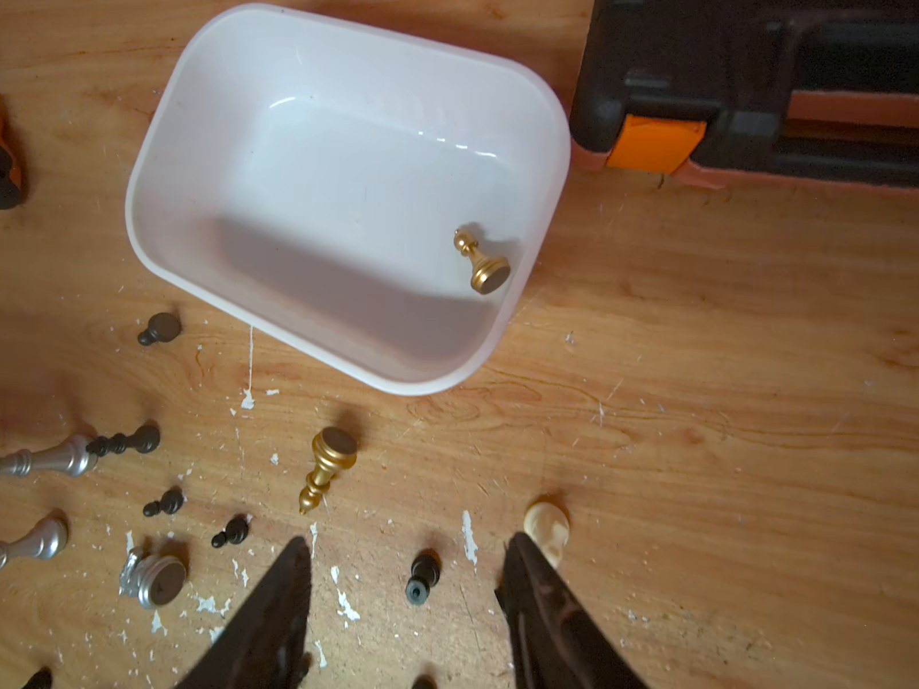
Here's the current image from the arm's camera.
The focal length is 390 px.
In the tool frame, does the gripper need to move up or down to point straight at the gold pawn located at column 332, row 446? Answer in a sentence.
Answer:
In the end effector's frame, pointing straight at the gold pawn located at column 332, row 446 requires the gripper to move down.
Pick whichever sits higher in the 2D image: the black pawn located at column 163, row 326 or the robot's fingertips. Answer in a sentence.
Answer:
In the 2D image, the black pawn located at column 163, row 326 appears higher than the robot's fingertips.
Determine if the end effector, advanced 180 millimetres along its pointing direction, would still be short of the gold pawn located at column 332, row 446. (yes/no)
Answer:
No.
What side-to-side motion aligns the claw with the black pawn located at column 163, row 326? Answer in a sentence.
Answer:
Lining my fingers up with the black pawn located at column 163, row 326 takes a sideways move of 187 millimetres left.
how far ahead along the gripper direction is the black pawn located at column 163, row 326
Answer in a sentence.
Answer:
The fingertips would come level with the black pawn located at column 163, row 326 after a forward move of 200 millimetres.
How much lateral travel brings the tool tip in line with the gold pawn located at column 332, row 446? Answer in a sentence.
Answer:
Measured sideways from the fingers, the position of the gold pawn located at column 332, row 446 is 49 millimetres left.
